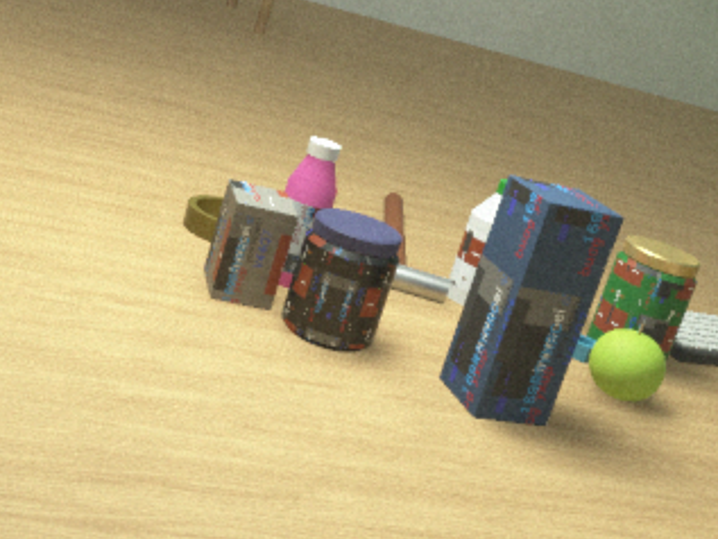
please estimate depth for the box at pixel column 250, row 245
Report lengths in cm. -> 97.4 cm
depth from camera for the jar at pixel column 646, row 291
Report lengths in cm. -> 111.8 cm
Looking at this photo, what's the depth of the spot at pixel column 630, row 349, in cm? -> 103.0 cm
Which lies at the greater depth: the spot at pixel column 624, row 272 or the spot at pixel column 336, row 266? -> The spot at pixel column 624, row 272
